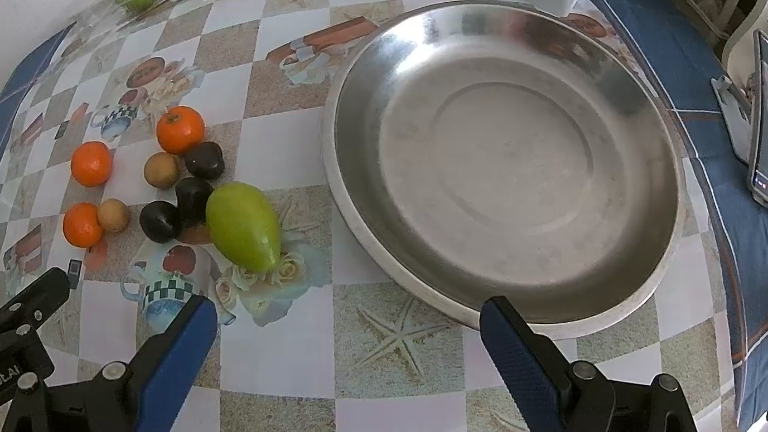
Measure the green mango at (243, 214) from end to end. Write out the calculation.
True size ≈ 4.5 cm
Endpoints: (243, 183), (243, 267)
Size in the image = 267 − 183 = 84 px
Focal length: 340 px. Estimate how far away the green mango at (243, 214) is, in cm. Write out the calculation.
Depth = focal length × true size / size in the image = 340 × 4.5 / 84 = 18.2 cm
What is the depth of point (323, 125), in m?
0.183
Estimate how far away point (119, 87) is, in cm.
29.3
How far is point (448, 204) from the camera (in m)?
0.187
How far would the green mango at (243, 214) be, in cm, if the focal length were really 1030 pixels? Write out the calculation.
Depth = focal length × true size / size in the image = 1030 × 4.5 / 84 = 55.2 cm
